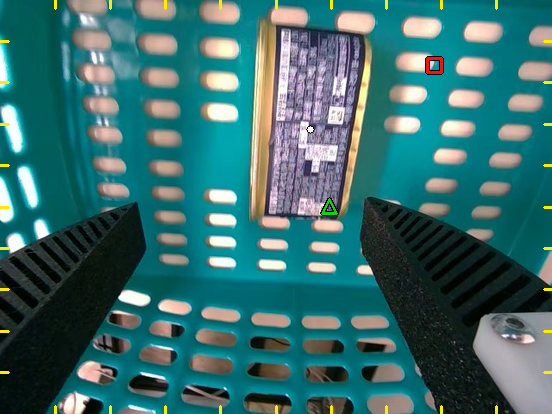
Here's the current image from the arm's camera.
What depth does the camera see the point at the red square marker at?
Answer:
191 mm
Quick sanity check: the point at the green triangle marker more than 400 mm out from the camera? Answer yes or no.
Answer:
no
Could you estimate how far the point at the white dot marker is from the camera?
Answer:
155 mm
